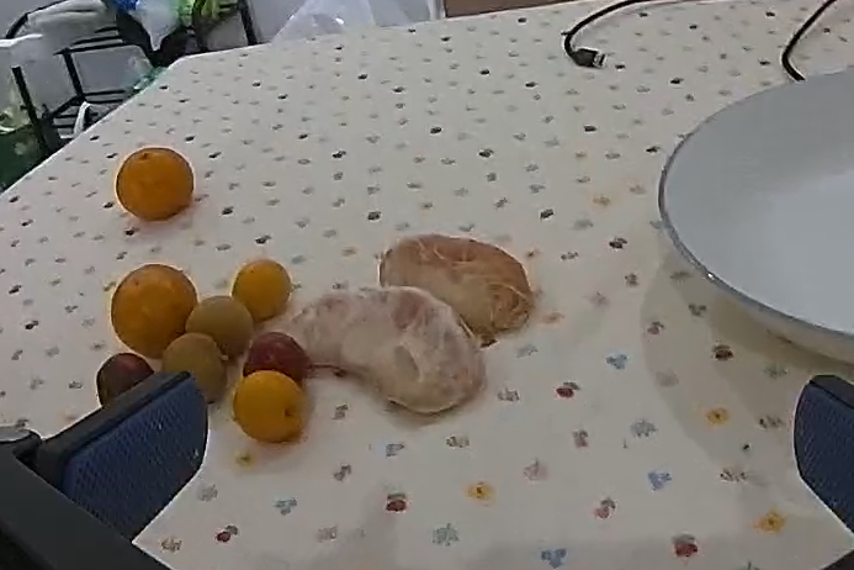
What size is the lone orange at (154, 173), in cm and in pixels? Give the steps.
Real size ≈ 4.1 cm
Opposite edges: (154, 146), (154, 222)
Size in pixels = 222 - 146 = 76 px
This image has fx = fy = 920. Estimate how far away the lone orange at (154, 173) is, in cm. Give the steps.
Depth = focal length × real size / size in pixels = 920 × 4.1 / 76 = 49.6 cm
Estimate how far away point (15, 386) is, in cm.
35.8
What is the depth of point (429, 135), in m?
0.519
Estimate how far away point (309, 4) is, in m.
1.845
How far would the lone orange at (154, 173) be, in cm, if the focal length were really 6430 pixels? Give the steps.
Depth = focal length × real size / size in pixels = 6430 × 4.1 / 76 = 346.9 cm
